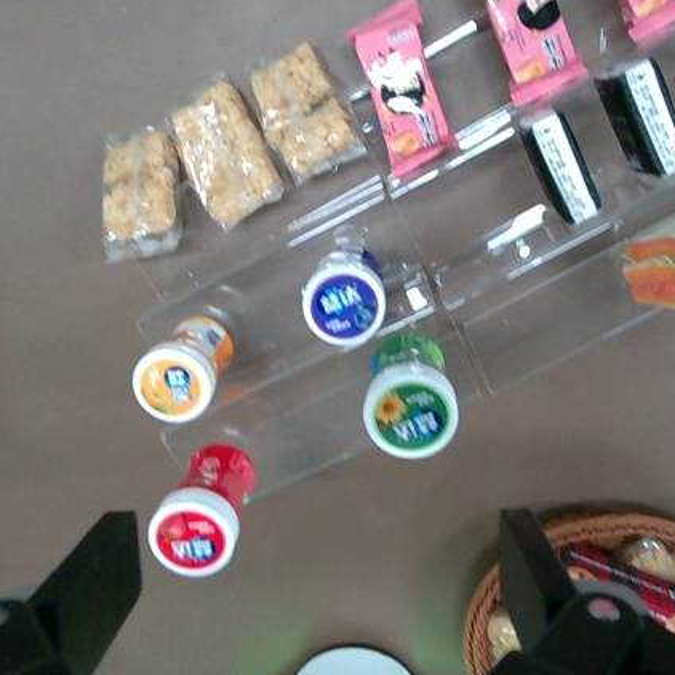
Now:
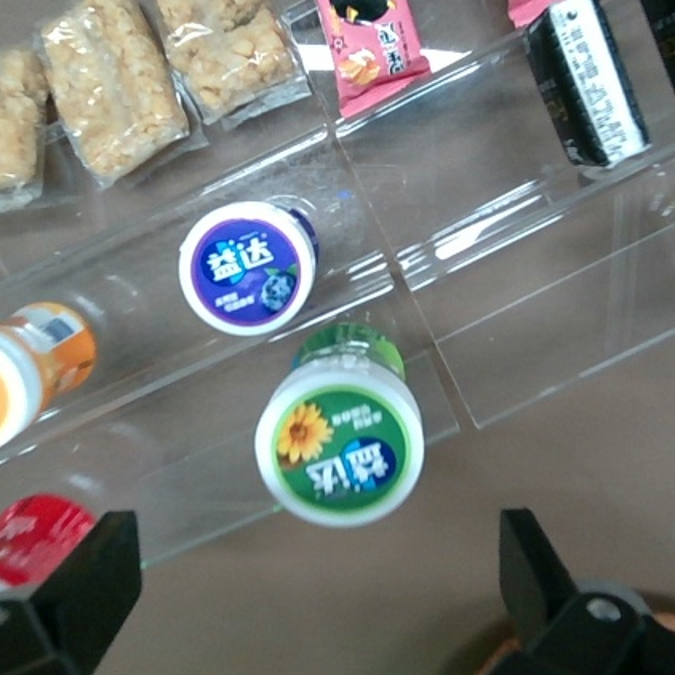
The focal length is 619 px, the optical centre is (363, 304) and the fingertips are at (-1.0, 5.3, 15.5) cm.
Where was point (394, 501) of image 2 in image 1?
[442, 442]
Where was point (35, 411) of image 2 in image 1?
[212, 393]
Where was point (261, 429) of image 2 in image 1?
[366, 406]
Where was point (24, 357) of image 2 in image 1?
[205, 361]
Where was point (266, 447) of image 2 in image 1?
[369, 416]
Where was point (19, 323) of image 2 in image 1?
[194, 338]
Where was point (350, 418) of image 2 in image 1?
[416, 399]
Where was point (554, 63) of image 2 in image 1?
[536, 157]
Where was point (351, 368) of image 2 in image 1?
[415, 371]
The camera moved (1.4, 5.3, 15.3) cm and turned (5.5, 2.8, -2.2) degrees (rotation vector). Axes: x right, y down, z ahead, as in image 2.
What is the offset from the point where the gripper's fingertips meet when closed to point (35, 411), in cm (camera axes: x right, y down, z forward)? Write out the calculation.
Match in image 1: (212, 393)
Lens distortion: small
Without the rotation = (212, 393) rotated by (-5.5, -2.8, 2.2) degrees = (172, 450)
Shift in x = 172 - 35 = 137 px
Pixels from centre = 172 - 363 = -191 px
Depth = (focal length * move right - pixels from centre * move ahead) / shift = (619 * 1.4 - (-191) * 15.3) / 137 = (866.6 - (-2922.3)) / 137 = 3788.9 / 137 = 27.7 cm
Right of the camera = (x - centre x) * depth / focal length = (35 - 363) * 27.7 / 619 = -14.7 cm
Down from the camera = (y - centre y) * depth / focal length = (411 - 304) * 27.7 / 619 = 4.8 cm
Offset = (right, down, depth) - fingertips = (-14.7, 4.8, 27.7) - (-1.0, 5.3, 15.5) = (-13.7, -0.5, 12.2) cm
Between the fingers? no
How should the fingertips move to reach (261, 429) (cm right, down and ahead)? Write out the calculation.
Match in image 1: (366, 406)
Lens distortion: small
Without the rotation = (366, 406) rotated by (-5.5, -2.8, 2.2) degrees = (330, 468)
Shift in x = 330 - 261 = 69 px
Pixels from centre = 330 - 363 = -33 px
Depth = (focal length * move right - pixels from centre * move ahead) / shift = (619 * 1.4 - (-33) * 15.3) / 69 = (866.6 - (-504.9)) / 69 = 1371.5 / 69 = 19.9 cm
Right of the camera = (x - centre x) * depth / focal length = (261 - 363) * 19.9 / 619 = -3.3 cm
Down from the camera = (y - centre y) * depth / focal length = (429 - 304) * 19.9 / 619 = 4.0 cm
Offset = (right, down, depth) - fingertips = (-3.3, 4.0, 19.9) - (-1.0, 5.3, 15.5) = (-2.3, -1.3, 4.4) cm
Between the fingers? no
